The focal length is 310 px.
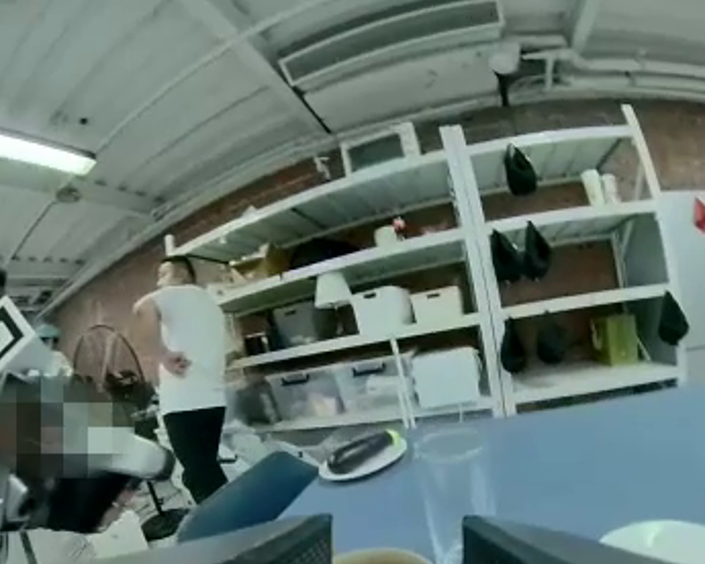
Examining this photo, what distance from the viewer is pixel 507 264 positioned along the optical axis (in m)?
1.328

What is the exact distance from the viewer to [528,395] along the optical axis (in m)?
1.255

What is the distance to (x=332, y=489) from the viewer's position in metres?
0.400

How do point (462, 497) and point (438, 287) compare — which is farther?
point (438, 287)

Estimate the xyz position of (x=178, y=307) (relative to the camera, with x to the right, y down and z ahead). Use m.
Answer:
(-0.835, 0.091, 1.427)

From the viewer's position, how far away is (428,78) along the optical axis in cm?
186.2

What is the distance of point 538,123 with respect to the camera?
1.961 metres

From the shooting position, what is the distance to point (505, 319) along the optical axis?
1.342 m

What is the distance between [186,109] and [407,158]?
1681 millimetres

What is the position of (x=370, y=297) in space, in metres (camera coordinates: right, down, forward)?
(0.093, 0.077, 1.600)

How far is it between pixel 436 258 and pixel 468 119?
1128 mm

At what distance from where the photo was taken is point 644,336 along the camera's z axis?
132.1cm

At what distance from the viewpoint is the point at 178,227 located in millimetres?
2982

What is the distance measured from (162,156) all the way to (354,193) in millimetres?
1882

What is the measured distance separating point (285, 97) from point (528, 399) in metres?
2.347

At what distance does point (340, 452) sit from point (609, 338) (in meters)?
1.661

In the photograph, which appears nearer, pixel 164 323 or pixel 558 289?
pixel 164 323

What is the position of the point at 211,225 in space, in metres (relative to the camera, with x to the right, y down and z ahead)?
(-1.280, -0.544, 2.826)

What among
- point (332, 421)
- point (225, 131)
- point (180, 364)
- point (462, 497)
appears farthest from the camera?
point (225, 131)

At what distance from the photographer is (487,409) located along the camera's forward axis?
134.5 centimetres

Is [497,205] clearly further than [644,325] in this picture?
Yes

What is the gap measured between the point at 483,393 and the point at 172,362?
149.3 cm

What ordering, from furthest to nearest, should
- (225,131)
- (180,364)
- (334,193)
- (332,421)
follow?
(225,131) > (334,193) > (332,421) > (180,364)
